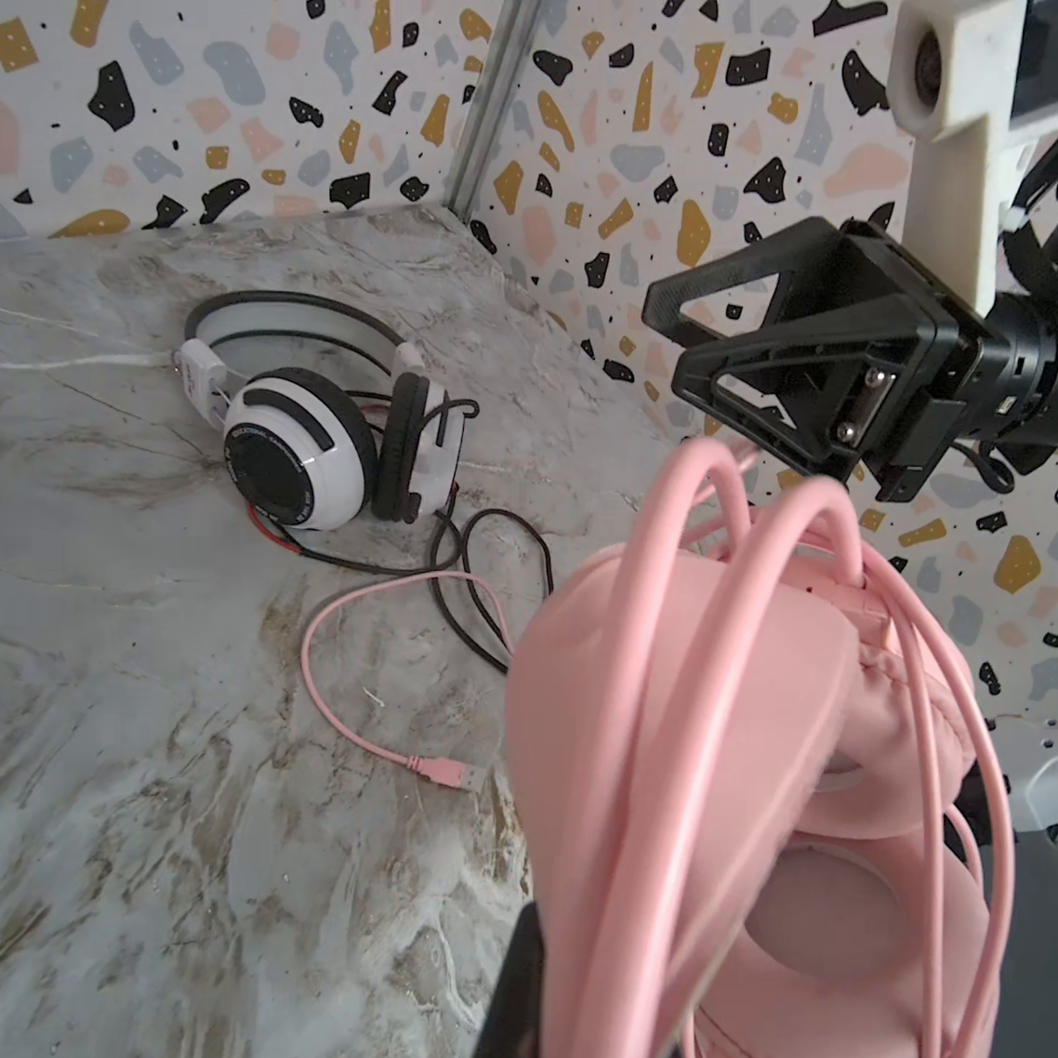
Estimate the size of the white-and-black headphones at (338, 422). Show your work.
True size: about 19.3 cm
Endpoints: (182, 374), (459, 459)
Apparent size = sqrt((459 - 182)^2 + (459 - 374)^2) = 290 px
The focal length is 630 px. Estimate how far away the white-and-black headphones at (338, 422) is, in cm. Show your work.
Distance from the camera = focal length * true size / apparent size = 630 * 19.3 / 290 = 41.9 cm
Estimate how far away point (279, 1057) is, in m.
0.299
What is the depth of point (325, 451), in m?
0.386
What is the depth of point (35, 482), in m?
0.375
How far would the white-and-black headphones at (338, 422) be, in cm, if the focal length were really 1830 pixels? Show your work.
Distance from the camera = focal length * true size / apparent size = 1830 * 19.3 / 290 = 121.8 cm
